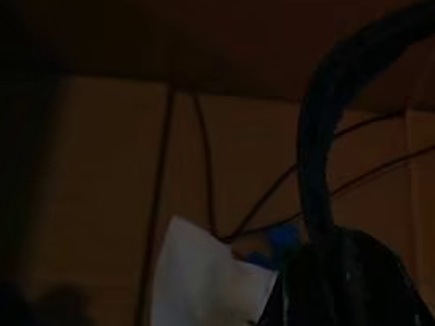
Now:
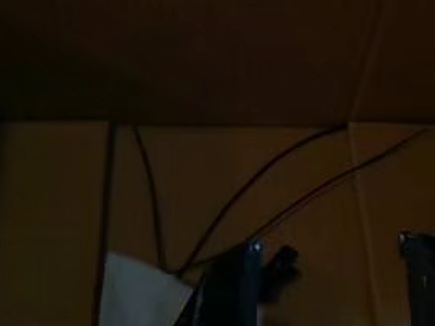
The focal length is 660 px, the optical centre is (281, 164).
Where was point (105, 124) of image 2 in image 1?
[164, 87]
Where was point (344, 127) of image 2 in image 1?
[401, 114]
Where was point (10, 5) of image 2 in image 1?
out of view
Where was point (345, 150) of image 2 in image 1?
[401, 136]
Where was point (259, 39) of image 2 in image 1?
[333, 14]
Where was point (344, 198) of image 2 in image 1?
[397, 184]
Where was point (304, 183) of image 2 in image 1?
[358, 165]
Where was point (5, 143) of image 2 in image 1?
[66, 95]
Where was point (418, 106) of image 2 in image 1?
out of view
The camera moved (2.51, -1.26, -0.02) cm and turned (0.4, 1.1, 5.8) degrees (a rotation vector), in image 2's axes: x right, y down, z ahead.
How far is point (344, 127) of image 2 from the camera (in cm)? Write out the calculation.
In image 1: (401, 114)
Lens distortion: small
Corrected for the turn = (401, 114) rotated by (-0.4, -1.1, -5.8) degrees = (383, 108)
Disparity in x = 383 − 344 = 39 px
Pixels from centre = 383 − 281 = 102 px
Depth = (focal length × move right − pixels from centre × move ahead) / disparity = (660 × 2.51 − 102 × (-0.02)) / 39 = (1656.6 − (-2.04)) / 39 = 1658.64 / 39 = 42.5 cm
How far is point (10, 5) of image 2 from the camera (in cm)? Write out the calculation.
In image 1: out of view, so can't triangulate
Depth ≈ 32.7 cm
